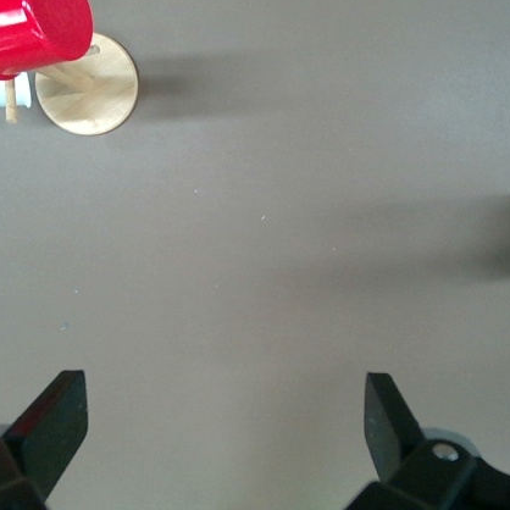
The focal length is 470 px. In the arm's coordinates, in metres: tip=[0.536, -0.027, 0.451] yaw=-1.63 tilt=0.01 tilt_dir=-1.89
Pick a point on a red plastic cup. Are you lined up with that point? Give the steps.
Red plastic cup: at (14, 12)
Where the gripper would land: (243, 238)
Error right in the image ~ -0.134 m
Error up in the image ~ 0.183 m
Image right, in the arm's axes = (cos(yaw), sin(yaw)) = (cos(-1.63), sin(-1.63)) = (-0.059, -0.998)
Image up, in the arm's axes = (-sin(yaw), cos(yaw)) = (0.998, -0.059)
Move = error right * image right + error up * image up = -0.134 * (-0.059, -0.998) + 0.183 * (0.998, -0.059) = (0.191, 0.123) m
Target = tip + move = (0.536, -0.027) + (0.191, 0.123) = (0.727, 0.096) m
Distance to move = sqrt(0.191**2 + 0.123**2) = 0.227 m
Lined up (within 0.02 m)? 0.227 >= 0.02, so no
